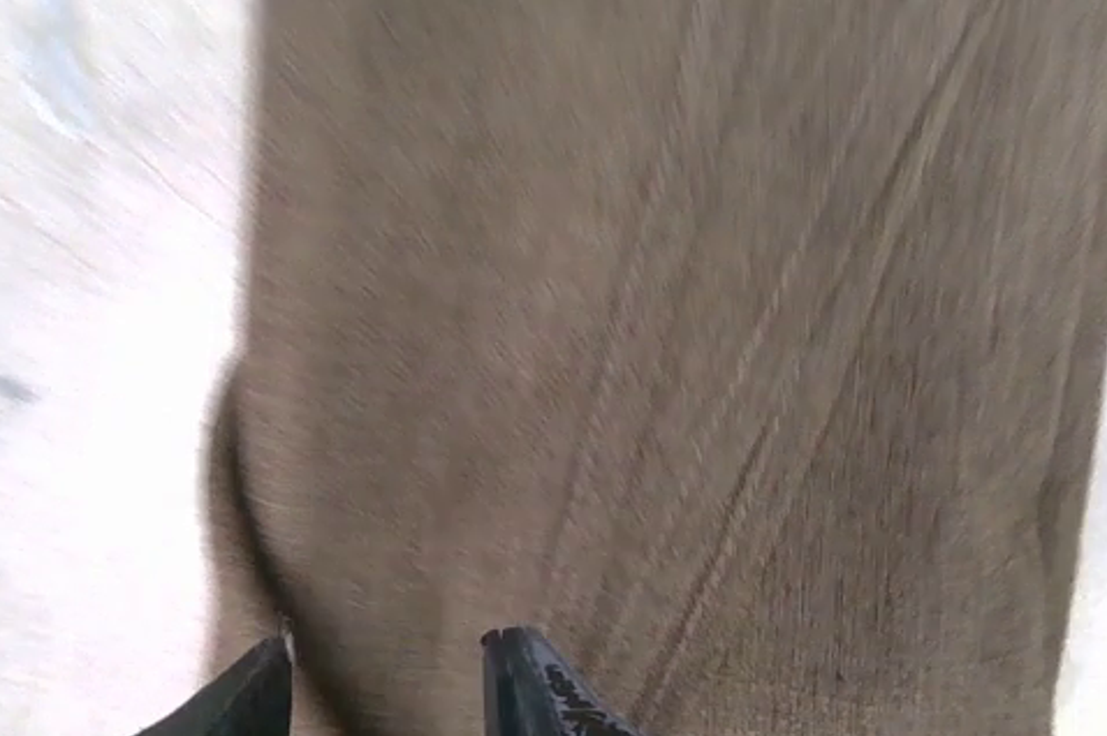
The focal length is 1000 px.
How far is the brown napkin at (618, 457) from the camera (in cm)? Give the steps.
Actual span ≈ 16.2 cm
Edge pixels: (211, 457), (1089, 457)
Apparent span = 1089 - 211 = 878 px
Depth = focal length * actual span / apparent span = 1000 * 16.2 / 878 = 18.5 cm
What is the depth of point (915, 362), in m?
0.174
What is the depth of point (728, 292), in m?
0.175
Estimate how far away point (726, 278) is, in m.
0.175
